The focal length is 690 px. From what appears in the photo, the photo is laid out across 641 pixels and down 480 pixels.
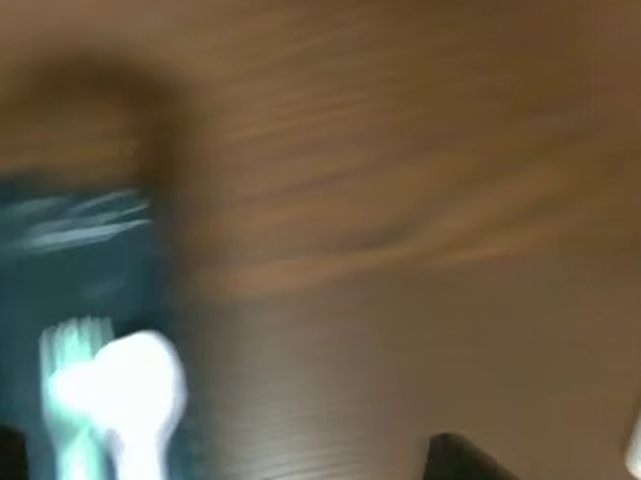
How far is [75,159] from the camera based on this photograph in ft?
1.05

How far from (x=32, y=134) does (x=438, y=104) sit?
197 mm

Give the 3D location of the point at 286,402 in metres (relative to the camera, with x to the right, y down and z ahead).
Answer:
(-0.017, 0.079, 0.337)

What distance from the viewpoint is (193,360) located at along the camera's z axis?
1.084 feet

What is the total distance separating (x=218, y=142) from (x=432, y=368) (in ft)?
0.49

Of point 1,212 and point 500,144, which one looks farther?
point 500,144

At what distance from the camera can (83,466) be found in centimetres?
32.2

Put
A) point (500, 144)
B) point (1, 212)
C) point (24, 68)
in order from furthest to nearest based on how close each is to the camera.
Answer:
point (500, 144)
point (24, 68)
point (1, 212)

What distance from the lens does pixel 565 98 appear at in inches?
13.64

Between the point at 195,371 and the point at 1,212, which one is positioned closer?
the point at 1,212

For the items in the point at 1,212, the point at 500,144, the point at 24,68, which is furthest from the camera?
the point at 500,144

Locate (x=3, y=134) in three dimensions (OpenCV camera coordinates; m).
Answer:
(-0.154, -0.052, 0.315)

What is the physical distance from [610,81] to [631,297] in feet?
0.34

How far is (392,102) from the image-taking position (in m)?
0.34

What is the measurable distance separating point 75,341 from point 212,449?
0.09 meters

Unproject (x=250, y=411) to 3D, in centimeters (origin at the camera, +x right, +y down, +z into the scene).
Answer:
(-3.5, 8.4, 33.5)

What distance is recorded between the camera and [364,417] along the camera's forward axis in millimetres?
341

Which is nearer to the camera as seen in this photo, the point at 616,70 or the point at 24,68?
the point at 24,68

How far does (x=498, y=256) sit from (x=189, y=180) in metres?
0.15

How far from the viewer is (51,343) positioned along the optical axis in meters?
0.32

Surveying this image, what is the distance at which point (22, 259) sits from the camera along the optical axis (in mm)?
314

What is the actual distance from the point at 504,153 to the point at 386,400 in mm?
132

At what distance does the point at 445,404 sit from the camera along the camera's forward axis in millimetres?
345
